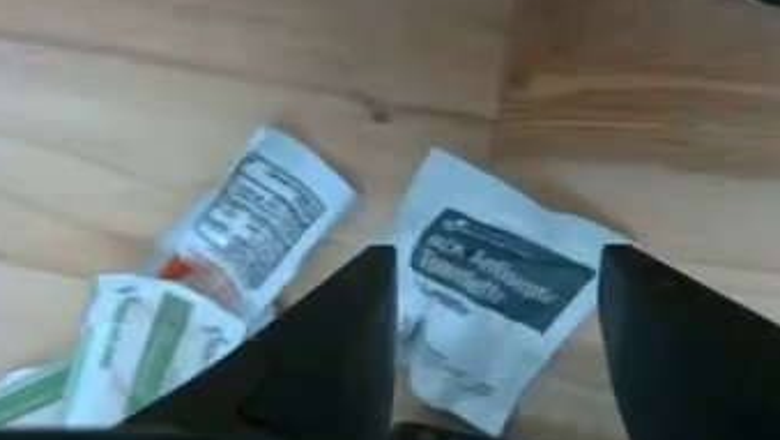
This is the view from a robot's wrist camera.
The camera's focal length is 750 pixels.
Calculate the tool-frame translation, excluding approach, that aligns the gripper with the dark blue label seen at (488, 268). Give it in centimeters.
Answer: 0.1 right, 2.2 down
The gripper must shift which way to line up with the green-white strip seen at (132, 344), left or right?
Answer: left
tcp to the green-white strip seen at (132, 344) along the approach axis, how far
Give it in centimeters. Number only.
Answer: 4.6
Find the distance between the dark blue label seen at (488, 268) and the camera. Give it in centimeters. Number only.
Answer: 16.0
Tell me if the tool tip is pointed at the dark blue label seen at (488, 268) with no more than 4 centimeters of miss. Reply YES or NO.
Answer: YES
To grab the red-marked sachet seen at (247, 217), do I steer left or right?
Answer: left
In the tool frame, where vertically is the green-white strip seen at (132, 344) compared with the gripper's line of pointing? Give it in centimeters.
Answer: 4.2 down
